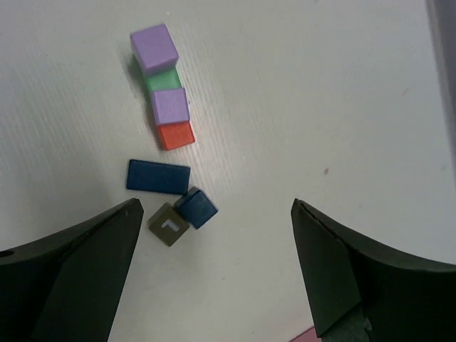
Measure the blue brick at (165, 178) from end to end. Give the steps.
Actual size: about 5.9 cm
Edges: (127, 174), (188, 181)
Size in the image = sqrt((188 - 127)^2 + (181 - 174)^2) = 61 px
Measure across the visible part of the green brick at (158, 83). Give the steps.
Actual size: about 2.9 cm
Edges: (147, 87), (178, 77)
Size in the image = sqrt((178 - 147)^2 + (87 - 77)^2) = 33 px
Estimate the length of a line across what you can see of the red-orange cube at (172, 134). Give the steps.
Actual size: about 2.9 cm
Edges: (161, 138), (191, 129)
Size in the image = sqrt((191 - 161)^2 + (138 - 129)^2) = 31 px
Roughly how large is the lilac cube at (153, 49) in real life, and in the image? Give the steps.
Actual size: about 3.1 cm
Edges: (136, 57), (172, 42)
Size in the image = sqrt((172 - 136)^2 + (57 - 42)^2) = 39 px
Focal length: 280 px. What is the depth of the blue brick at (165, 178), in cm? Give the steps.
Depth = focal length * actual size / size in the image = 280 * 5.9 / 61 = 27.1 cm
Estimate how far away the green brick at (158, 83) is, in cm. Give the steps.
Depth = focal length * actual size / size in the image = 280 * 2.9 / 33 = 24.6 cm
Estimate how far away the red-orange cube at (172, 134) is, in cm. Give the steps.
Depth = focal length * actual size / size in the image = 280 * 2.9 / 31 = 26.2 cm
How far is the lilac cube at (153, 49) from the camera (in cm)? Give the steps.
Depth = focal length * actual size / size in the image = 280 * 3.1 / 39 = 22.3 cm
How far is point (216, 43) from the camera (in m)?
0.295
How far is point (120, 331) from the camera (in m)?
0.290
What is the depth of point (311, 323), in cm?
36.3
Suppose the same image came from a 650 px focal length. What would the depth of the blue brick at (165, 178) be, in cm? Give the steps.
Depth = focal length * actual size / size in the image = 650 * 5.9 / 61 = 62.9 cm
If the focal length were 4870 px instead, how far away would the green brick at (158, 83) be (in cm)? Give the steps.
Depth = focal length * actual size / size in the image = 4870 * 2.9 / 33 = 428.0 cm
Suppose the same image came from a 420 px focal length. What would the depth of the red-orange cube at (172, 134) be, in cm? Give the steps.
Depth = focal length * actual size / size in the image = 420 * 2.9 / 31 = 39.3 cm
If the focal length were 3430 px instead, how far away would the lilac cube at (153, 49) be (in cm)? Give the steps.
Depth = focal length * actual size / size in the image = 3430 * 3.1 / 39 = 272.6 cm
